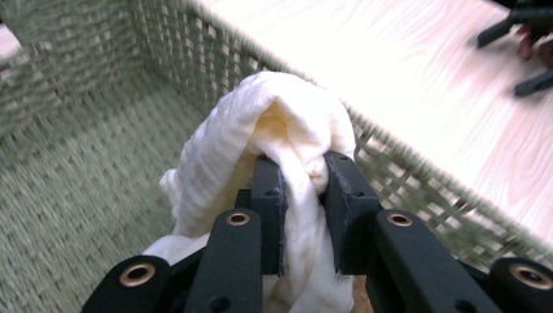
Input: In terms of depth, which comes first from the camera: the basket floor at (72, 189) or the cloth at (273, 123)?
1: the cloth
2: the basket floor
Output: 1: the cloth
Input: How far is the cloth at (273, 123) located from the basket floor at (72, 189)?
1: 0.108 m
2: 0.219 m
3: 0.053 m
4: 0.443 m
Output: 2: 0.219 m
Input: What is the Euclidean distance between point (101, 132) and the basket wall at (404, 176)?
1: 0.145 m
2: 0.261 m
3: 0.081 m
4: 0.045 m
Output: 2: 0.261 m
